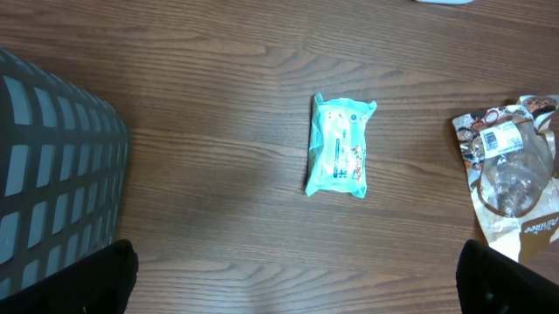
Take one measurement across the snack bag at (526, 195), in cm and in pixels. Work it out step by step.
Actual span ≈ 20.2 cm
Endpoints: (505, 106), (540, 249)
Span in pixels = √((540 − 505)² + (249 − 106)²) = 147 px
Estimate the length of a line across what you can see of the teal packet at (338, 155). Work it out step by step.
Actual span ≈ 11.5 cm
Endpoints: (334, 190), (345, 99)
Span in pixels = √((345 − 334)² + (190 − 99)²) = 92 px
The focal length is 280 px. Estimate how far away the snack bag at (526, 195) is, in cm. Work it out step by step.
Depth = focal length × actual span ÷ span in pixels = 280 × 20.2 ÷ 147 = 38.5 cm
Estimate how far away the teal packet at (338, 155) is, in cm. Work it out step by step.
Depth = focal length × actual span ÷ span in pixels = 280 × 11.5 ÷ 92 = 35.0 cm
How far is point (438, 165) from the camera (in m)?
0.396
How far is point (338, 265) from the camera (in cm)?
39.0
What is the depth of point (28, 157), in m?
0.148
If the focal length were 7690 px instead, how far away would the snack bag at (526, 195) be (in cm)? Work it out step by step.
Depth = focal length × actual span ÷ span in pixels = 7690 × 20.2 ÷ 147 = 1056.7 cm
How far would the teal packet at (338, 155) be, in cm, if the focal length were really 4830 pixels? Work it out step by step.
Depth = focal length × actual span ÷ span in pixels = 4830 × 11.5 ÷ 92 = 603.8 cm
